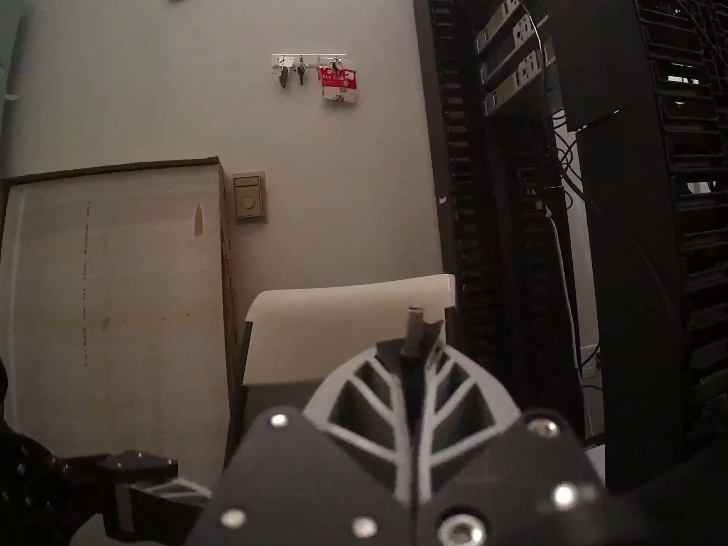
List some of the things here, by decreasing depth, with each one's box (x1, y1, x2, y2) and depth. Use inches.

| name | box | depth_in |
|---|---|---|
| beige wall switch | [233, 172, 266, 220] | 39.3 |
| white chair | [226, 274, 455, 462] | 31.6 |

